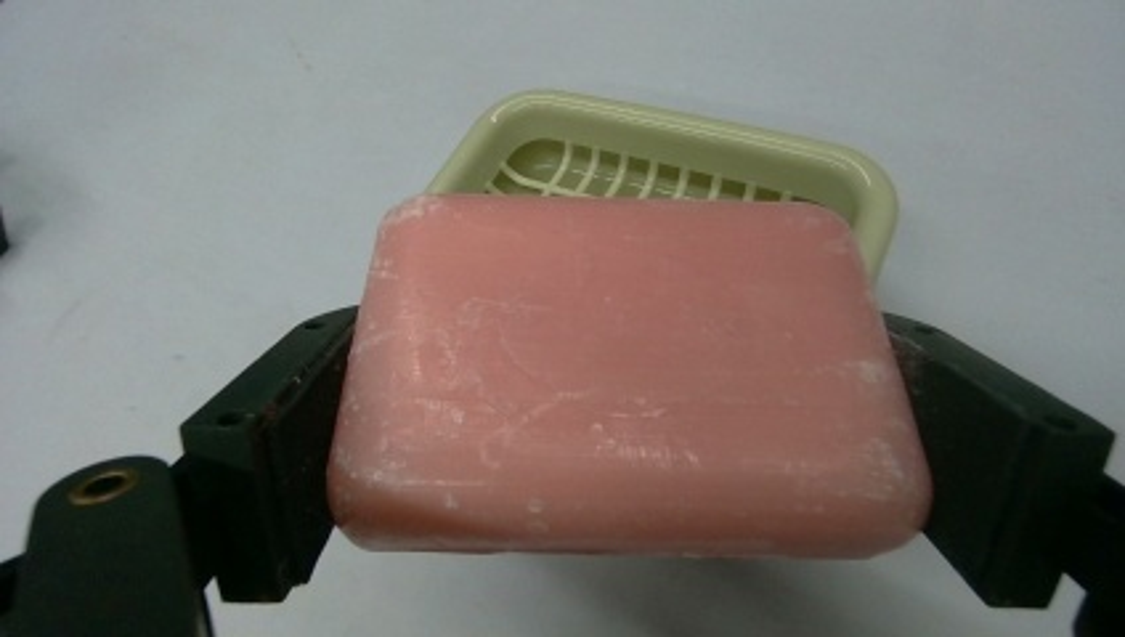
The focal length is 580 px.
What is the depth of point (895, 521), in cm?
6.4
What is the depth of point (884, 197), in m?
0.133
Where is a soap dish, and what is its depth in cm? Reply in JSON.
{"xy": [563, 144], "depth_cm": 18.2}
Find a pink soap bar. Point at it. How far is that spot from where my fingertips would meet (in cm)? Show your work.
Where the fingertips would meet: at (607, 351), depth ≈ 11.2 cm
Pink soap bar: at (622, 388), depth ≈ 6.9 cm
Forward = object depth − fingertip depth = 6.9 − 11.2 = -4.3 cm
Right of the fingertips ≈ -0.2 cm
Down from the fingertips ≈ 0.2 cm
Total distance = √(forward² + right² + down²) = √((-4.3)² + (-0.2)² + 0.2²) = 4.3 cm
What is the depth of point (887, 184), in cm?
13.5
